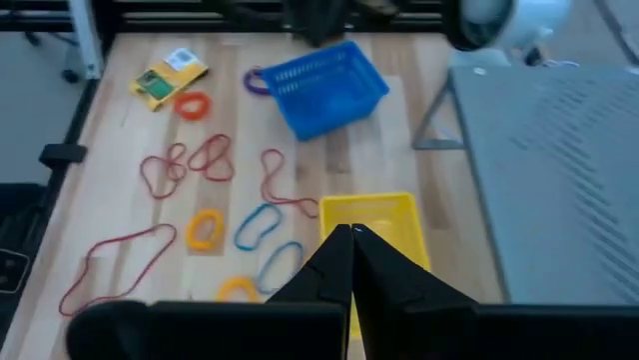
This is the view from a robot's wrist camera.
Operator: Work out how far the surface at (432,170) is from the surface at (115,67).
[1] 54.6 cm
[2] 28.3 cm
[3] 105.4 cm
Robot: 1
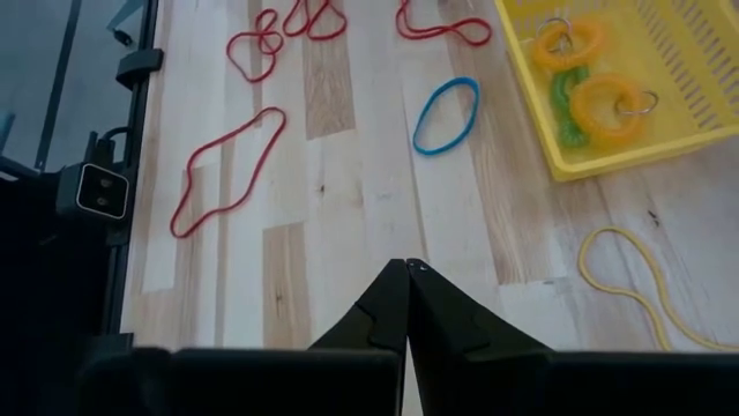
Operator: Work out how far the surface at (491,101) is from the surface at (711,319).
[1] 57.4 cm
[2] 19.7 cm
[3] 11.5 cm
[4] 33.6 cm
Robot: 2
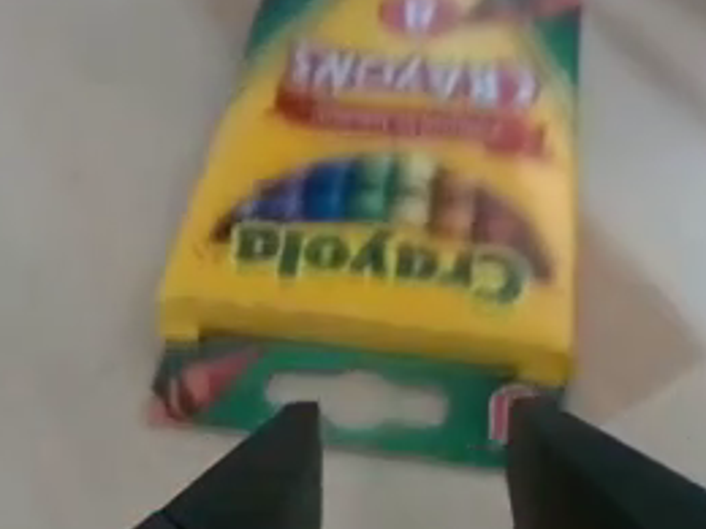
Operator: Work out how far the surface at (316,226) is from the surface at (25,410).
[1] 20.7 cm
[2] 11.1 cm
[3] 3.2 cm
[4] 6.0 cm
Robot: 4
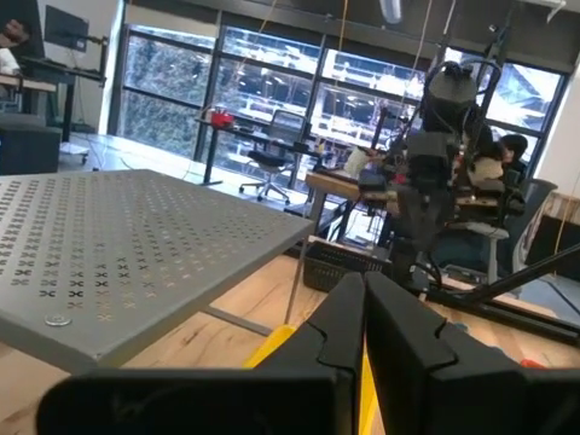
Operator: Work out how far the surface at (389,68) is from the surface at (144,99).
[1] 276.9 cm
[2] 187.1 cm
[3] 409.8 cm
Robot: 1
